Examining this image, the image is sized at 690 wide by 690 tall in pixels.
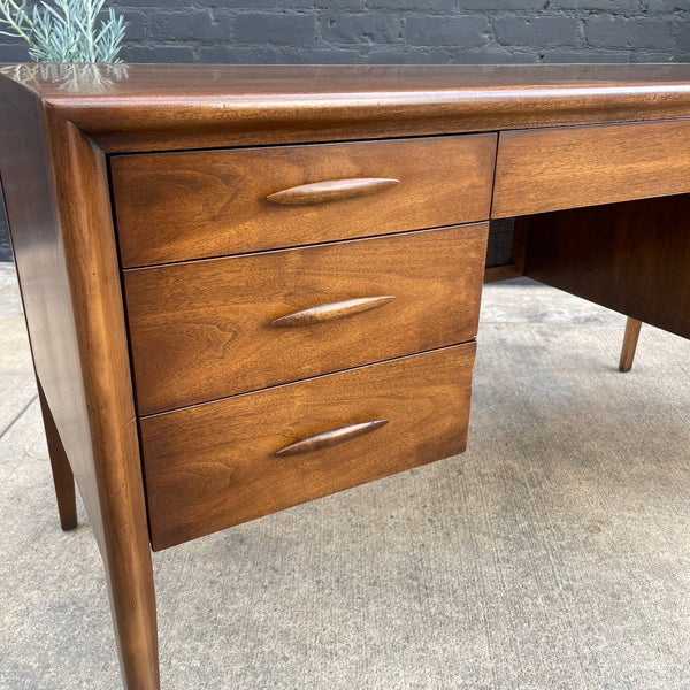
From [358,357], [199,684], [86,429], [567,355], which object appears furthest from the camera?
[567,355]

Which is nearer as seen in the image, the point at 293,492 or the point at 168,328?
the point at 168,328

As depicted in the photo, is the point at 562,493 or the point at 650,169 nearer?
the point at 650,169

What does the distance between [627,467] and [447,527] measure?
0.48 meters

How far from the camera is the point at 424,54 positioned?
2.34 m

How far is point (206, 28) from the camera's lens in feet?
7.34

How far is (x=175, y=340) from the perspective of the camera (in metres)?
0.71

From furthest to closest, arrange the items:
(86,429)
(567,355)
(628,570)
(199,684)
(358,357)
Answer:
(567,355)
(628,570)
(199,684)
(358,357)
(86,429)

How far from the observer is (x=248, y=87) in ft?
2.32

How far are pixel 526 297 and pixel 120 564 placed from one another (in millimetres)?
2069

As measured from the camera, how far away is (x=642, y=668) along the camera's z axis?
1.04 meters

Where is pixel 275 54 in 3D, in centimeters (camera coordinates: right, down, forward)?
(-23, -96, 229)

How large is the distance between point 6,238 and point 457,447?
213 centimetres

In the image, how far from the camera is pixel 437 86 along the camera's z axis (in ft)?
2.54

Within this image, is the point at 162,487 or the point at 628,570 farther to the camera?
the point at 628,570

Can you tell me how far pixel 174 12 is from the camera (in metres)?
2.21

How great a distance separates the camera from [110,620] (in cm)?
111

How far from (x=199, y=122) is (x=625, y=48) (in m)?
2.28

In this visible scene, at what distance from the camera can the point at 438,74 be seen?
1.06 metres

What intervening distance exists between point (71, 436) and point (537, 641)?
2.50 ft

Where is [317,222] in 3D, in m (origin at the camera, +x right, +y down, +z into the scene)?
(-0.03, -0.13, 0.74)

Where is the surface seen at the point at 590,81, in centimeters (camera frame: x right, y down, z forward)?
(33, -36, 93)

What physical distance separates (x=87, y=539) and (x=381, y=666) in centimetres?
61
